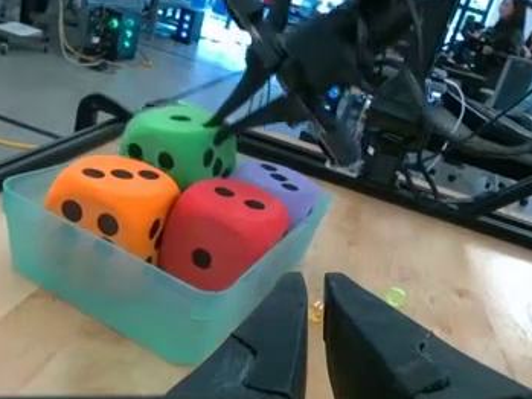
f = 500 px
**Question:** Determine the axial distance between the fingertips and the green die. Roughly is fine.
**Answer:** 31 centimetres

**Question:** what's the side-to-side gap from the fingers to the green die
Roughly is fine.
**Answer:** Left: 9 centimetres

